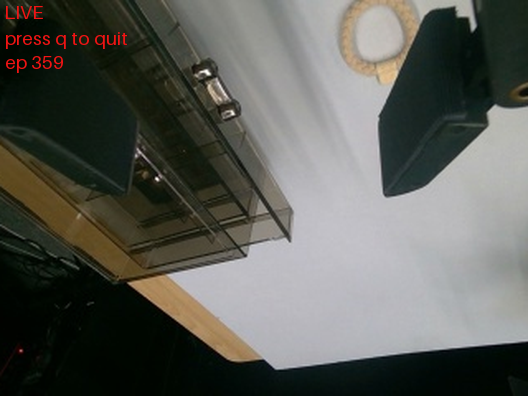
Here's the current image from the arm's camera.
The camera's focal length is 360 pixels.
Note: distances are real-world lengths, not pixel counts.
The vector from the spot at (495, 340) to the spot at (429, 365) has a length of 0.130 m.
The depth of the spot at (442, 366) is 0.590 m.
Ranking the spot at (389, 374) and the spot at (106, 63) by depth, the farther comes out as the spot at (389, 374).
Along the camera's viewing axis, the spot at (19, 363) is 1.638 m out.
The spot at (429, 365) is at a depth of 0.601 m.
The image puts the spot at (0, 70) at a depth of 0.067 m.
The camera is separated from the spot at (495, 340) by 0.515 m.
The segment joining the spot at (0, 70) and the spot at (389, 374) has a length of 0.712 m.
